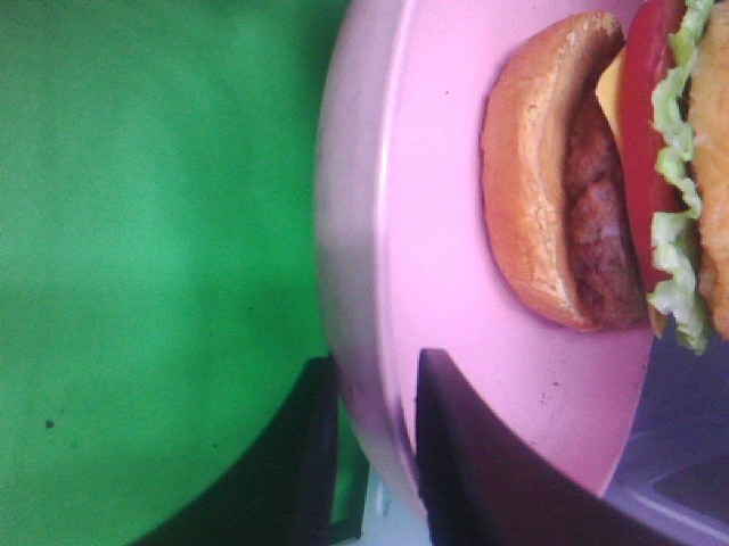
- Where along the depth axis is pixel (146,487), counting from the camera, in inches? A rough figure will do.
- 8 in.
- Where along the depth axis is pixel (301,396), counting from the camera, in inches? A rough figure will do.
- 4 in.
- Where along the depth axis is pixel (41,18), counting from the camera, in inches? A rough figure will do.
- 6 in.
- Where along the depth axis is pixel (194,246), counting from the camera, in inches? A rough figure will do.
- 8 in.
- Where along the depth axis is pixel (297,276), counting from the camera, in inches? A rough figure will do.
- 9 in.
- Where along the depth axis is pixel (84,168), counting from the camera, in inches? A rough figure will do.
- 7 in.
